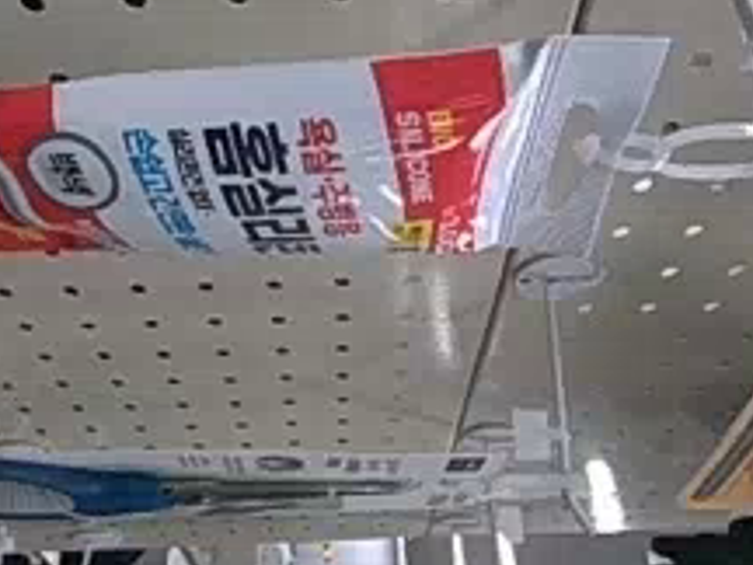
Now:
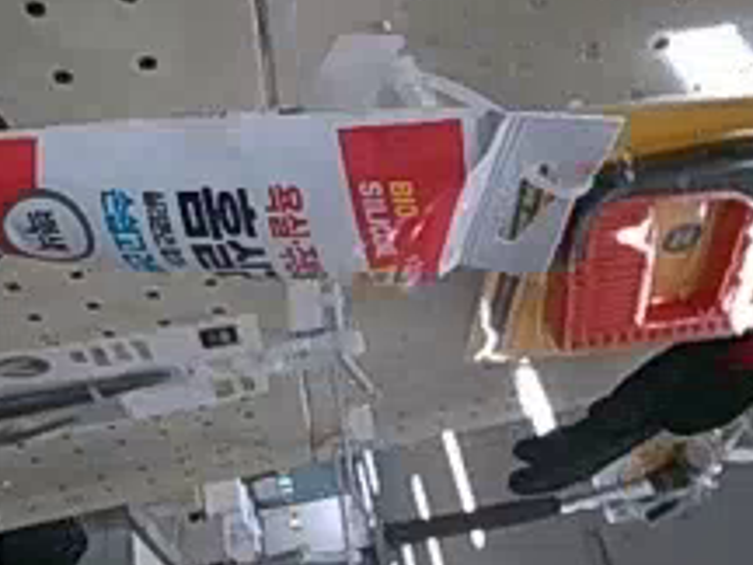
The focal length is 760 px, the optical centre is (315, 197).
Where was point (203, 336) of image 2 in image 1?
[452, 463]
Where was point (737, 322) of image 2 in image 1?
out of view
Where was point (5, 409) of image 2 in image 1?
[249, 492]
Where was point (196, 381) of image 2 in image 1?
[418, 493]
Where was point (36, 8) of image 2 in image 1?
hidden
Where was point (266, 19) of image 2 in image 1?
hidden
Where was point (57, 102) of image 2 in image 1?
hidden
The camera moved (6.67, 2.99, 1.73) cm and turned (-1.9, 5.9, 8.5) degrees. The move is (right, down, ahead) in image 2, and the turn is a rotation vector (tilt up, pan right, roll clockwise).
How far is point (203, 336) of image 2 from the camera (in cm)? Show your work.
Match in image 1: (452, 463)
Lens distortion: small
With the camera's turn undone = (452, 463) rotated by (1.9, -5.9, -8.5) degrees = (406, 414)
Shift in x = 406 - 203 = 203 px
Pixels from centre = 406 - 315 = 91 px
Depth = (focal length × move right - pixels from centre × move ahead) / shift = (760 × 6.67 - 91 × 1.73) / 203 = (5069.2 - 157.43) / 203 = 4911.77 / 203 = 24.2 cm
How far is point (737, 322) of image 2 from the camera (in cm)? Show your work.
Match in image 1: out of view, so can't triangulate
Depth ≈ 28.4 cm
